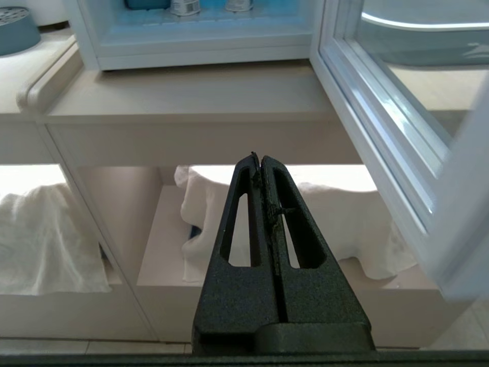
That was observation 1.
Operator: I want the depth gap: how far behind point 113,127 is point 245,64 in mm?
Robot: Approximately 72 millimetres
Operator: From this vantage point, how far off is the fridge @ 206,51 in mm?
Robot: Approximately 497 millimetres
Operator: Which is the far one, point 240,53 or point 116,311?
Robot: Point 116,311
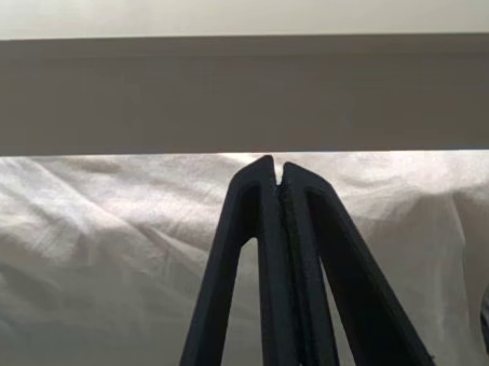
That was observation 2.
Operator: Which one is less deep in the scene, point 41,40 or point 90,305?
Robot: Point 41,40
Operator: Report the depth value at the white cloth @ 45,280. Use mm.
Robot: Approximately 785 millimetres
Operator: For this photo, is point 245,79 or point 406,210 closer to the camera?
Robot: Point 245,79
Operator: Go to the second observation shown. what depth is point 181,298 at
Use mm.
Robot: Approximately 768 millimetres
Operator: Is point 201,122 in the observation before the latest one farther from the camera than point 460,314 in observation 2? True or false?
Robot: False
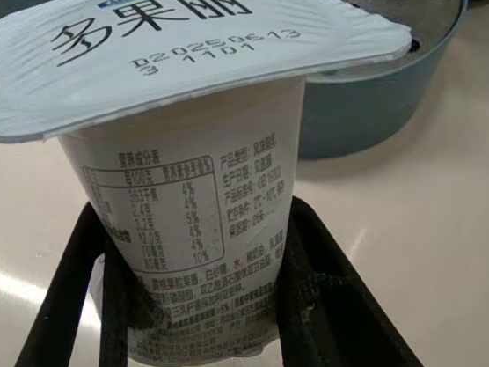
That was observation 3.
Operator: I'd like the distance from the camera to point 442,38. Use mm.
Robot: Approximately 256 millimetres
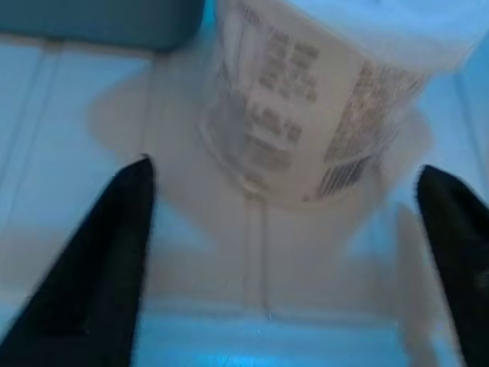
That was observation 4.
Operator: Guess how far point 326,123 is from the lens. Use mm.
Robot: Approximately 108 millimetres
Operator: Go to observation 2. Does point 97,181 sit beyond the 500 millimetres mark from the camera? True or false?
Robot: True
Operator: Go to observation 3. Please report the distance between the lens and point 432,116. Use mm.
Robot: Approximately 296 millimetres
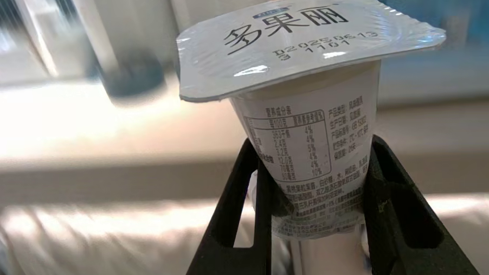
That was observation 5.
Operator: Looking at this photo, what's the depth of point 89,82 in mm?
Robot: Approximately 820 millimetres
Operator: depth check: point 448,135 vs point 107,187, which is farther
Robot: Point 107,187
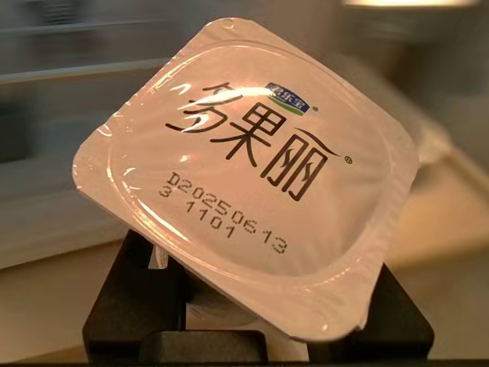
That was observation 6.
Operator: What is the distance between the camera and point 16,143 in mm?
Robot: Approximately 435 millimetres
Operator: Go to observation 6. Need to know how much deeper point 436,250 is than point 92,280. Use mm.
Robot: Approximately 145 millimetres
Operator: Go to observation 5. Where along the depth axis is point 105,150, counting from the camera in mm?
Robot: Approximately 574 millimetres
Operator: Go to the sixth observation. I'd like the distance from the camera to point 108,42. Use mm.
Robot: Approximately 474 millimetres
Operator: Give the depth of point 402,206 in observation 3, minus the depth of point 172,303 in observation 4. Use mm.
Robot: 156 millimetres
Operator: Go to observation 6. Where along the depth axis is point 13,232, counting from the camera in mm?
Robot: Approximately 382 millimetres
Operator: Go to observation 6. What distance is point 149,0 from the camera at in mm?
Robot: Approximately 458 millimetres
